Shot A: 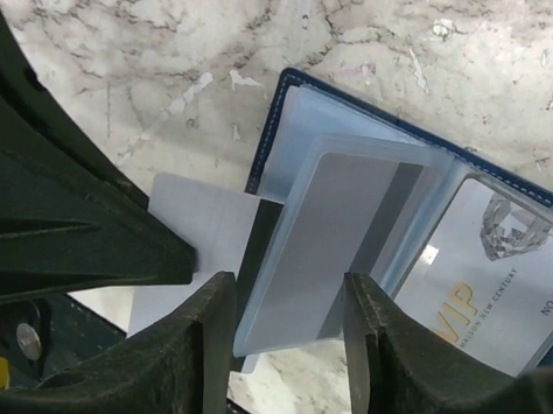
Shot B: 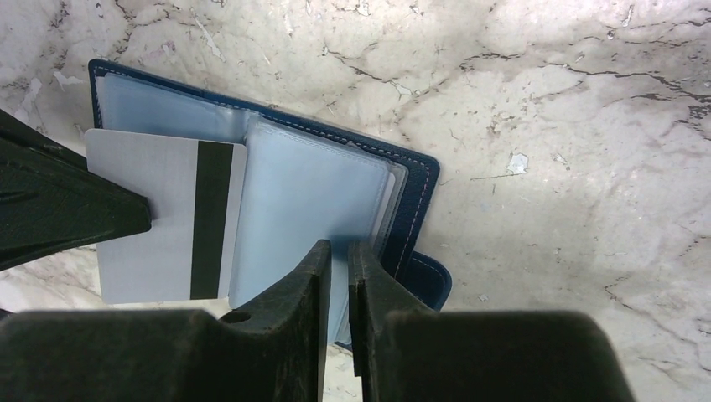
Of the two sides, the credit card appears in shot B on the left.
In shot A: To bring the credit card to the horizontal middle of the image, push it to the left.
